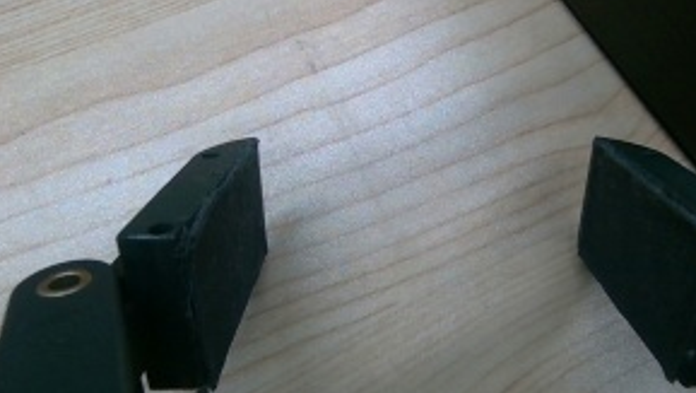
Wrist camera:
Measured from the camera, is the point at (x=181, y=37) farther than the point at (x=160, y=358)? Answer yes or no.
Yes
depth of the point at (x=27, y=95)
[cm]
Depth: 12.5 centimeters.
What's the distance from my viewpoint to the point at (x=210, y=6) in cm?
13.1 centimeters.
Let me check the distance from the point at (x=449, y=247) to the point at (x=37, y=210). [cm]
Just about 8.6 centimeters.
what is distance of the point at (x=449, y=247) to the camera
[cm]
Estimated at 10.6 centimeters.
Can you measure the point at (x=574, y=288) to the point at (x=160, y=358) in cm?
Around 7.6 centimeters.
From where this photo was taken, how far away is the point at (x=37, y=210) in cm?
Roughly 11.4 centimeters.
how far is it the point at (x=27, y=95) to the point at (x=210, y=6)
[cm]
Roughly 4.6 centimeters in a straight line.
